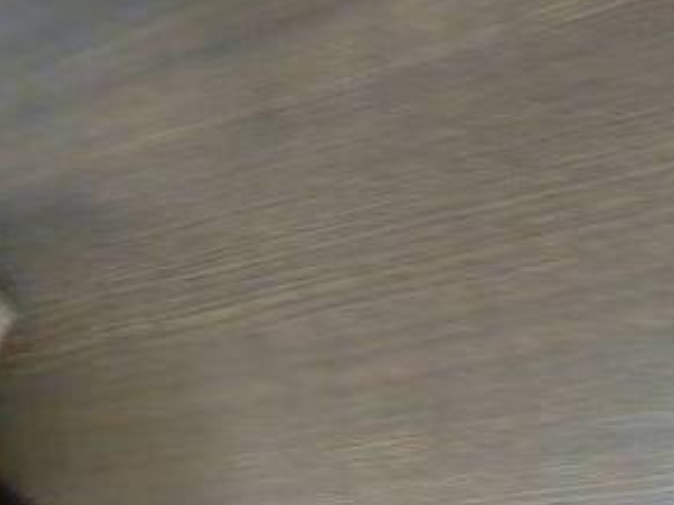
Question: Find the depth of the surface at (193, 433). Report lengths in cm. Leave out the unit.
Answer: 37.9

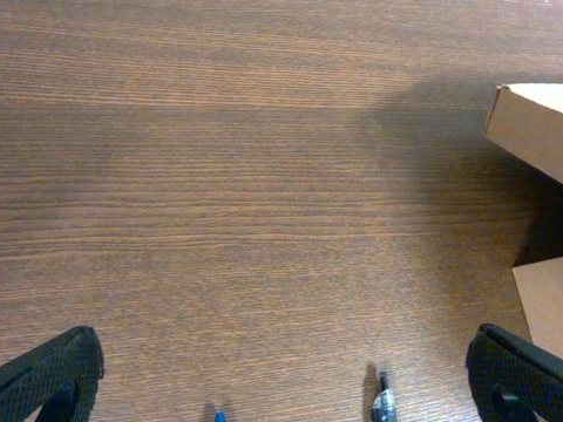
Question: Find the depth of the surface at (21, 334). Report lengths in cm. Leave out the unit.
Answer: 21.6

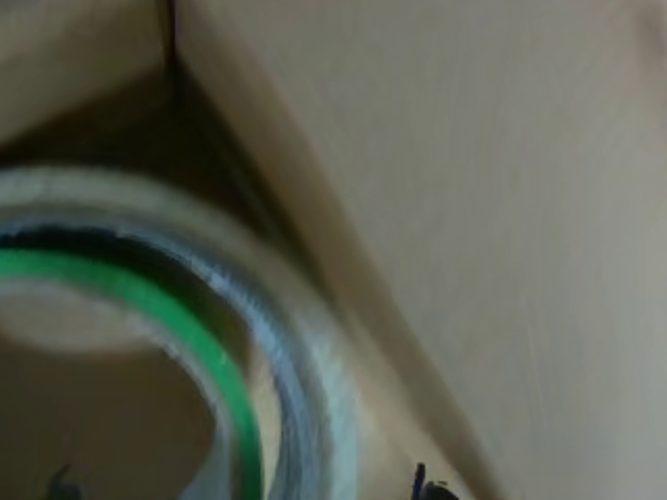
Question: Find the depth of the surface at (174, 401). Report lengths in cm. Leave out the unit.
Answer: 17.2

